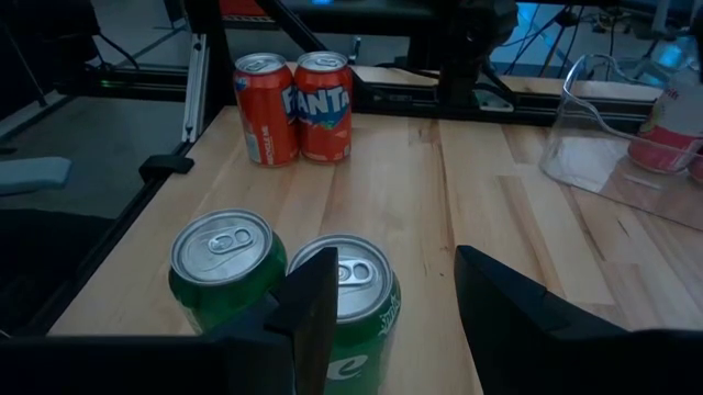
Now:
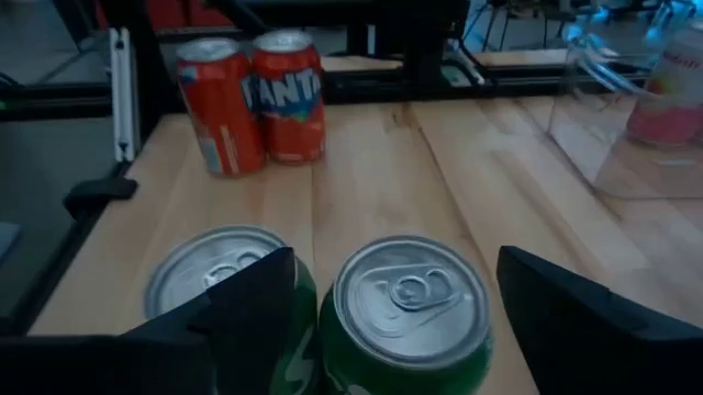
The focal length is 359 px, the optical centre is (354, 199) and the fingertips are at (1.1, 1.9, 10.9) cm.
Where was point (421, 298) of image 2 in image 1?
[344, 278]
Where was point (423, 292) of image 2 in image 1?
[349, 274]
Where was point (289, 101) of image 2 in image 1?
[320, 111]
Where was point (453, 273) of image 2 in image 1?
[373, 265]
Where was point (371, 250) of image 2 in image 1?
[324, 242]
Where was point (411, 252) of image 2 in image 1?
[350, 248]
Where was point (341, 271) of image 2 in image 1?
[299, 252]
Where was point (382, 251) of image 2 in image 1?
[331, 244]
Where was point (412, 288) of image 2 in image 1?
[342, 271]
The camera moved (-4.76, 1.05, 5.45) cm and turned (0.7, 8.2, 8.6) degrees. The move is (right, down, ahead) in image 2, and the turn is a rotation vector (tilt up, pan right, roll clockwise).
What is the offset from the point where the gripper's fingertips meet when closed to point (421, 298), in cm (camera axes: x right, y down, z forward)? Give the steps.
Same point in image 1: (344, 278)
Lens distortion: small
With the camera's turn undone = (344, 278) rotated by (-0.7, -8.2, -8.6) degrees = (305, 288)
Shift in x = 305 - 421 = -116 px
Pixels from centre = 305 - 354 = -49 px
Depth = (focal length · move right - pixels from centre · move ahead) / shift = (359 · (-4.76) - (-49) · 5.45) / (-116) = (-1708.84 - (-267.05)) / (-116) = -1441.79 / (-116) = 12.4 cm
Right of the camera = (x - centre x) · depth / focal length = (421 - 354) · 12.4 / 359 = 2.3 cm
Down from the camera = (y - centre y) · depth / focal length = (298 - 199) · 12.4 / 359 = 3.4 cm
Offset = (right, down, depth) - fingertips = (2.3, 3.4, 12.4) - (1.1, 1.9, 10.9) = (1.2, 1.5, 1.5) cm
Between the fingers? no
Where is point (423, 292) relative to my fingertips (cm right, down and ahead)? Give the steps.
Same point in image 1: (349, 274)
Lens distortion: small
With the camera's turn undone = (349, 274) rotated by (-0.7, -8.2, -8.6) degrees = (309, 283)
Shift in x = 309 - 423 = -114 px
Pixels from centre = 309 - 354 = -45 px
Depth = (focal length · move right - pixels from centre · move ahead) / shift = (359 · (-4.76) - (-45) · 5.45) / (-114) = (-1708.84 - (-245.25)) / (-114) = -1463.59 / (-114) = 12.8 cm
Right of the camera = (x - centre x) · depth / focal length = (423 - 354) · 12.8 / 359 = 2.5 cm
Down from the camera = (y - centre y) · depth / focal length = (292 - 199) · 12.8 / 359 = 3.3 cm
Offset = (right, down, depth) - fingertips = (2.5, 3.3, 12.8) - (1.1, 1.9, 10.9) = (1.4, 1.4, 1.9) cm
Between the fingers? no
